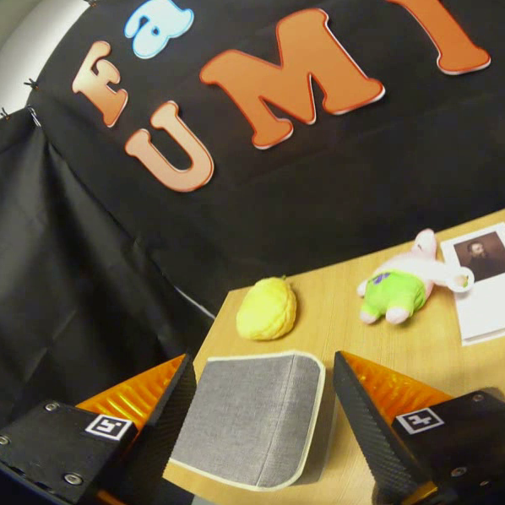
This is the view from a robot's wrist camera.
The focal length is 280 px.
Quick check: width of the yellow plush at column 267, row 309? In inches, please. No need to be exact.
5
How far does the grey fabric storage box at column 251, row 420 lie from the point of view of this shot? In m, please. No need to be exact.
0.30
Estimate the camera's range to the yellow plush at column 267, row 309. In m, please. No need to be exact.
0.61
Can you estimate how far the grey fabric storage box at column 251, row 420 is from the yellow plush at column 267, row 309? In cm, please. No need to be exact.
33
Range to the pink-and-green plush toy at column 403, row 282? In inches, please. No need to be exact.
17
